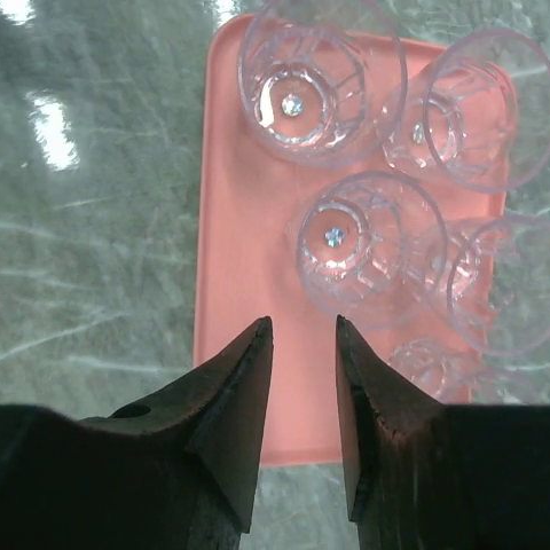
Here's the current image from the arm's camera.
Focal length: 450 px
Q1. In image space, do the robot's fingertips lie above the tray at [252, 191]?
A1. No.

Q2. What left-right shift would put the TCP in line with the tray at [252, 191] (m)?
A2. It comes to 0.040 m to the left.

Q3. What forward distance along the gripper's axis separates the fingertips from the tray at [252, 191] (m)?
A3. About 0.154 m.

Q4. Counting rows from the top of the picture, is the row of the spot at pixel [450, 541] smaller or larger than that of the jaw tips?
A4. The row number is larger for the spot at pixel [450, 541].

